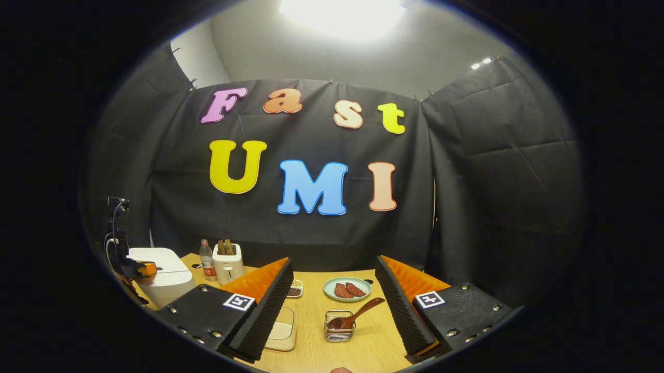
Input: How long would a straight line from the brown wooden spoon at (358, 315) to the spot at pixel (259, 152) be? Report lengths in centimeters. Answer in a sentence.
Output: The direct distance between the brown wooden spoon at (358, 315) and the spot at pixel (259, 152) works out to 87.3 centimeters.
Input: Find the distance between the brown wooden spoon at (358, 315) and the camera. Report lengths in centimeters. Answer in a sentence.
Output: From where the picture was taken, the brown wooden spoon at (358, 315) is about 28.3 centimeters away.
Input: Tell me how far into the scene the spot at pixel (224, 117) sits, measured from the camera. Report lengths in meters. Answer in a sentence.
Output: The estimated depth of the spot at pixel (224, 117) from the camera is 0.755 meters.
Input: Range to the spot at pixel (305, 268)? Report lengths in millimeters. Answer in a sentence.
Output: Seen from the camera, the spot at pixel (305, 268) lies at a depth of 760 millimeters.
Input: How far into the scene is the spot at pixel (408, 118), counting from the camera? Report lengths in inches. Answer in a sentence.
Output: The z-distance from the camera to the spot at pixel (408, 118) is 40.7 inches.
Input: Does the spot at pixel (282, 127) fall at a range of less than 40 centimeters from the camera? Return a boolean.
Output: False
